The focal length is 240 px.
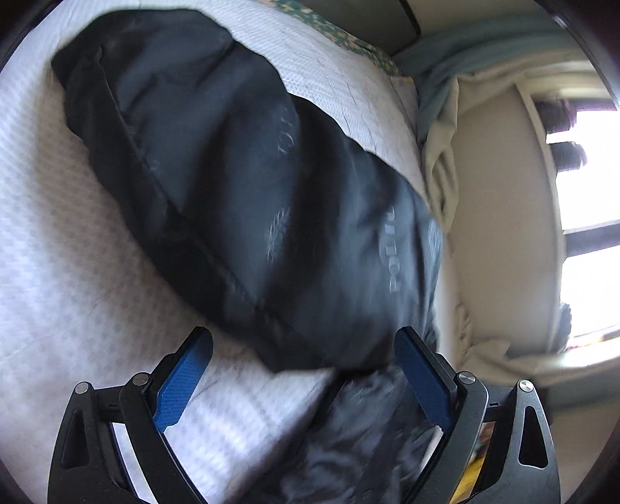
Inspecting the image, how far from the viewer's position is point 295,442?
16.5cm

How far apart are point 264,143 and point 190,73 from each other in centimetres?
5.5

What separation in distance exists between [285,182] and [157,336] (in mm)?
104

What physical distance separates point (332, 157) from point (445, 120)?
26.87 inches

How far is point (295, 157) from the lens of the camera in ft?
0.376

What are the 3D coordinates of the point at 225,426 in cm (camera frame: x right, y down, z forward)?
(-5.1, 10.7, 12.5)

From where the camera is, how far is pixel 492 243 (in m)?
0.708

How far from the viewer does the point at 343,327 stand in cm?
11.6

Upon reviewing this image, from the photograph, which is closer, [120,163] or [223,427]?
[120,163]

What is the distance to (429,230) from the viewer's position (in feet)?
0.566

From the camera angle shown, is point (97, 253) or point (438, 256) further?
point (438, 256)

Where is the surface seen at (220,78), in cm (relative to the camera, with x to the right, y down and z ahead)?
(-4.1, -9.3, 8.8)

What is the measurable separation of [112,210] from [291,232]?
0.097 metres

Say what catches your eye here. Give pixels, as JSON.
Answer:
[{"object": "bed cover", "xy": [58, 252]}]

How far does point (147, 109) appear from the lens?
0.219 ft

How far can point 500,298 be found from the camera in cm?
75.5

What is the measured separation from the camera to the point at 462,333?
82.4 cm

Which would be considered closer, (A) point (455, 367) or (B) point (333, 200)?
(B) point (333, 200)
